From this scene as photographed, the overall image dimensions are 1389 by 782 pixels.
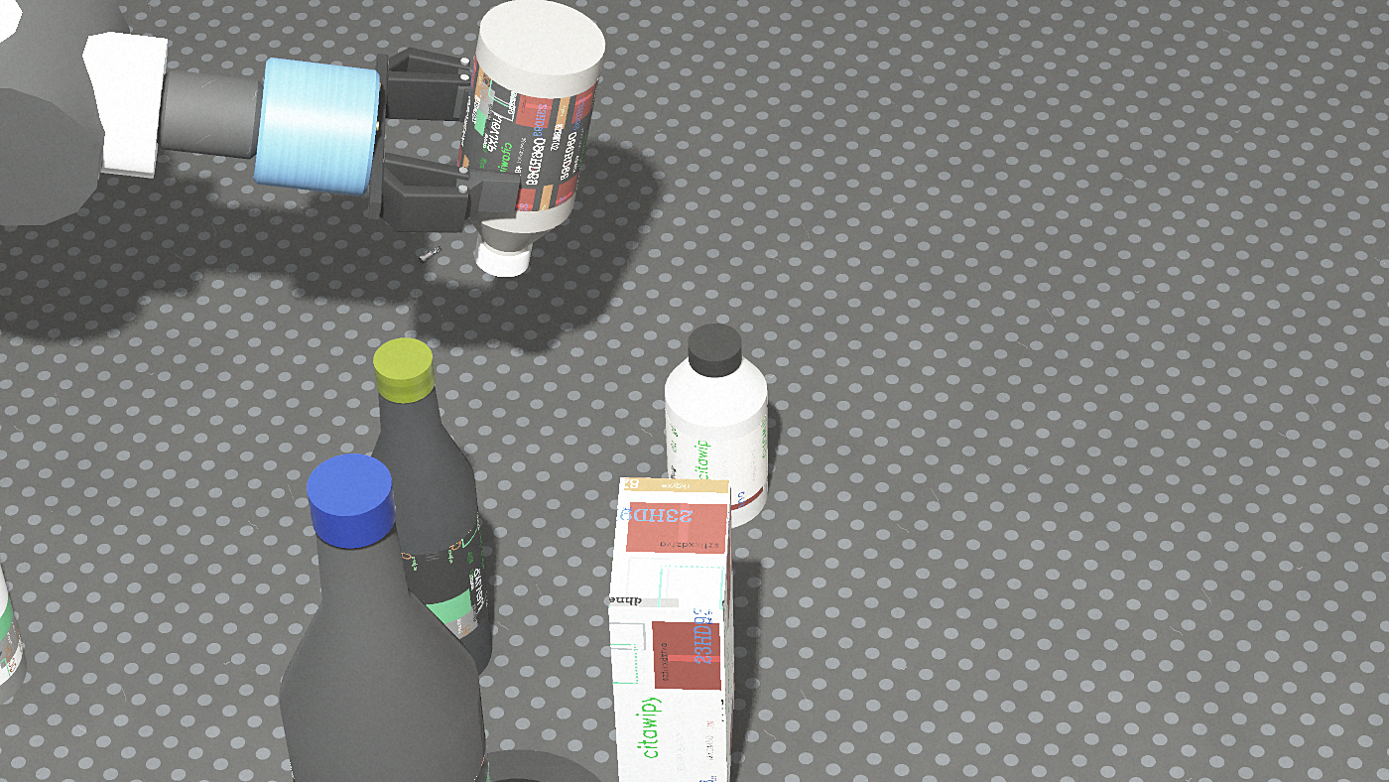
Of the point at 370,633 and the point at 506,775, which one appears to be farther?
the point at 506,775

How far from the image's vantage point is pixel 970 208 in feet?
6.56

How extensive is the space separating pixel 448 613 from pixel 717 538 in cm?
18.7

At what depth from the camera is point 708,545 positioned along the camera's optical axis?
1575mm

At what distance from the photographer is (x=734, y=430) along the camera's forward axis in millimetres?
1755

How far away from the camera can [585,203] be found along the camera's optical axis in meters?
2.01

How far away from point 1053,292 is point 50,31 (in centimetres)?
66.3

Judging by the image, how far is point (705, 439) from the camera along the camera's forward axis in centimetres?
175.8

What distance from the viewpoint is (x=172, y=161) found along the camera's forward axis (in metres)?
2.05

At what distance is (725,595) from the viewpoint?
1573 mm

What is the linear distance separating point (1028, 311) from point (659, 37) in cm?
35.5

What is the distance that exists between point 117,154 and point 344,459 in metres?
0.54

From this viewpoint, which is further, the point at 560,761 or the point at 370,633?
the point at 560,761

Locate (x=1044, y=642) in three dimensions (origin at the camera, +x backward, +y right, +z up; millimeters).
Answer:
(-1748, 195, -140)

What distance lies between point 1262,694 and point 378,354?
52.3 cm

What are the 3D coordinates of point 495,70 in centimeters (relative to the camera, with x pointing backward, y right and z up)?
(-160.0, -10.2, 16.3)

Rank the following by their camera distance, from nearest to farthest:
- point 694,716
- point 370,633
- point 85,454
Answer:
point 370,633, point 694,716, point 85,454

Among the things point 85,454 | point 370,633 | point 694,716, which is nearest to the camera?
point 370,633

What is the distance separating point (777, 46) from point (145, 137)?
0.62 meters

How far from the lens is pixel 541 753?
1.64 metres

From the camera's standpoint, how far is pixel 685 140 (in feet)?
6.73

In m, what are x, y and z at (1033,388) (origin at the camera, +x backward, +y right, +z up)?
(-1.886, 0.204, 0.001)
